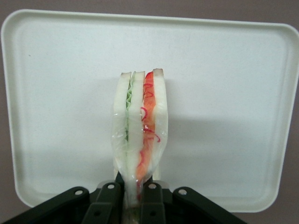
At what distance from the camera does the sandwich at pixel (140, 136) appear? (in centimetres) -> About 12.8 centimetres.
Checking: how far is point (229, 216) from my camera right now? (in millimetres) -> About 89 millimetres.
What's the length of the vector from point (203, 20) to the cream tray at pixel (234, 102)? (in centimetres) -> About 11.7 centimetres.
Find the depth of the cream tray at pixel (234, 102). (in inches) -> About 9.9 inches.
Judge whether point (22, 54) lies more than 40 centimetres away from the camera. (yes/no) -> No.
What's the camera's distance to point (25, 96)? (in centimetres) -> About 24.1 centimetres.
